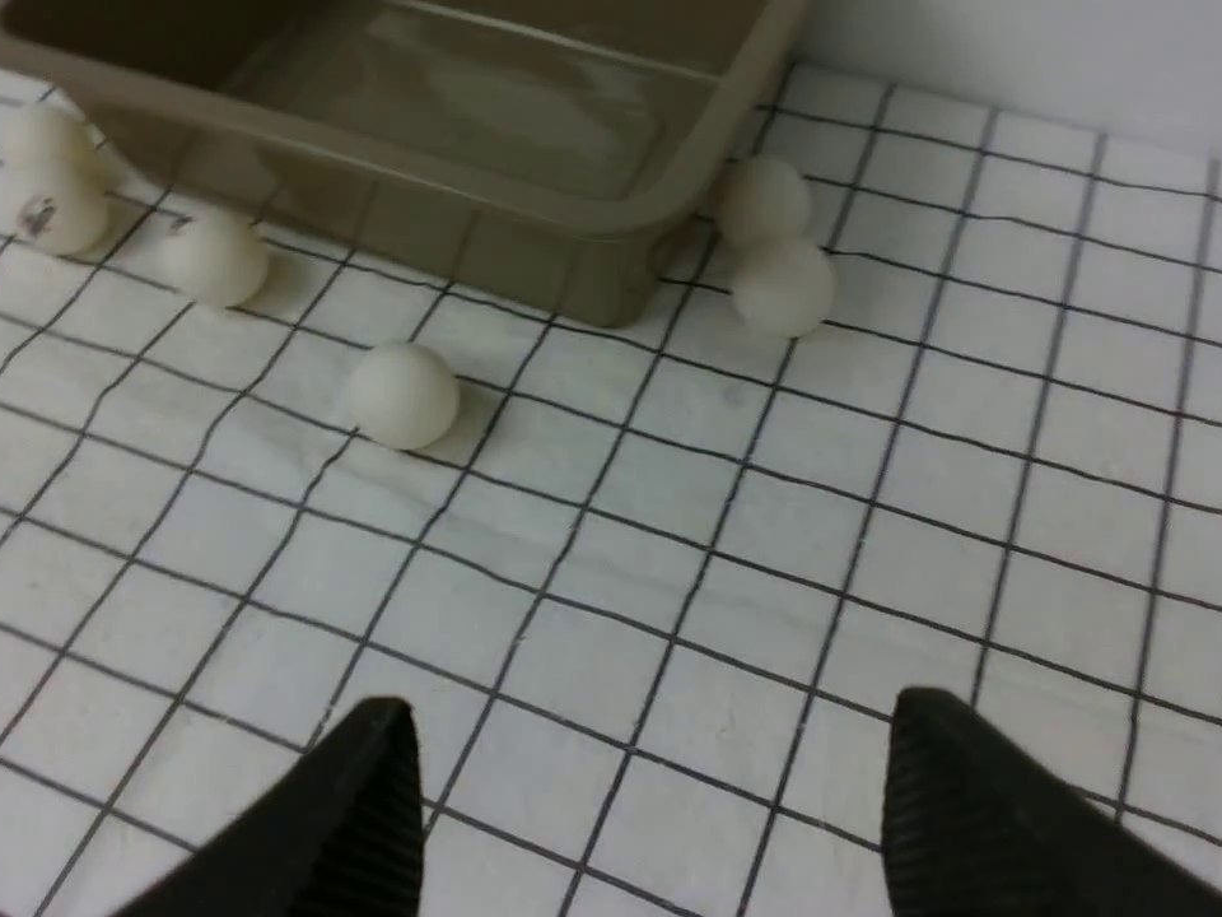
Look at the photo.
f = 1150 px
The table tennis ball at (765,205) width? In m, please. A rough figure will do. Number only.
0.04

